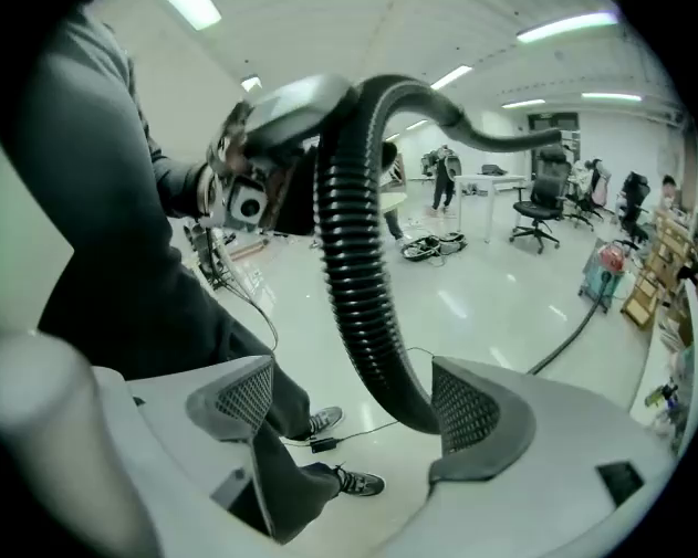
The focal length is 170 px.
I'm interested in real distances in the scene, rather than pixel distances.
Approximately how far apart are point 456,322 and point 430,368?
0.403 m

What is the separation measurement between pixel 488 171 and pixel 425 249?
1.379 metres

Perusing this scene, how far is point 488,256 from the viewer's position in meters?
1.515

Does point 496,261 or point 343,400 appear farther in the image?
point 496,261

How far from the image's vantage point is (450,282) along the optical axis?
1370mm

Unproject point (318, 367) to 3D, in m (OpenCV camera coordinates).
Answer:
(-0.204, 0.589, 1.030)

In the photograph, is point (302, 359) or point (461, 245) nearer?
point (302, 359)

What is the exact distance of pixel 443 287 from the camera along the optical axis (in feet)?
4.409

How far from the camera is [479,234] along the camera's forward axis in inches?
76.32

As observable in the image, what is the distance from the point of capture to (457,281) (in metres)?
1.361

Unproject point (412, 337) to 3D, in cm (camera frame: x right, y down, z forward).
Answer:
(41.9, 39.0, 104.6)

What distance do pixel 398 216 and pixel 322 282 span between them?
243.9 cm

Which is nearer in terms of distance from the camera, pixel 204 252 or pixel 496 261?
pixel 496 261

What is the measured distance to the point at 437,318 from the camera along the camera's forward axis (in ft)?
3.637

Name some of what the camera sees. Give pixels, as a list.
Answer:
- hose (356, 273)

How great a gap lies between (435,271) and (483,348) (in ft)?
2.917

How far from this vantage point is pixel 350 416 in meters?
0.732

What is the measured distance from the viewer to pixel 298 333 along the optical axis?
4.382ft
